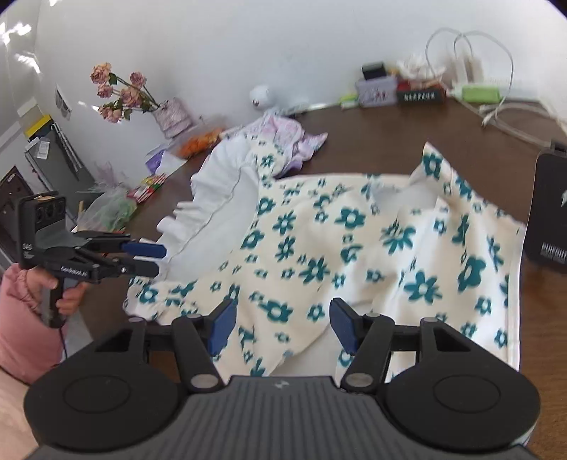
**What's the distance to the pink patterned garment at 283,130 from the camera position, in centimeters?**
54.0 cm

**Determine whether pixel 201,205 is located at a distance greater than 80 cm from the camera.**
no

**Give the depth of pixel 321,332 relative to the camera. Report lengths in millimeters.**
206 mm

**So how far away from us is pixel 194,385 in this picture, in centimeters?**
5.2 cm

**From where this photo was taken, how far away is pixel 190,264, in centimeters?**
37.9 cm

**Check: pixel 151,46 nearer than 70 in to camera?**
yes

